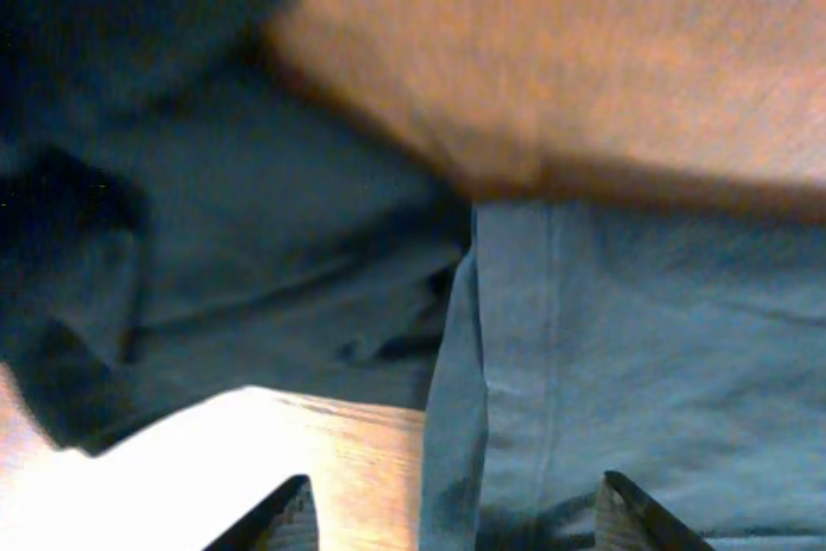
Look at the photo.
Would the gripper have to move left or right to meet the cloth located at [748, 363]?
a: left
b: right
b: right

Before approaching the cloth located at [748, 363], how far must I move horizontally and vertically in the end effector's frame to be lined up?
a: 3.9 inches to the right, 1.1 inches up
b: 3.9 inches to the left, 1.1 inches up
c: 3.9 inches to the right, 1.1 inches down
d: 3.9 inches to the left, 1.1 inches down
c: 3.9 inches to the right, 1.1 inches down

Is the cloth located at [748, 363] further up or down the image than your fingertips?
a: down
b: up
b: up

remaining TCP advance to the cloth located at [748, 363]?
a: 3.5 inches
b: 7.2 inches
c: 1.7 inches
a: 3.5 inches

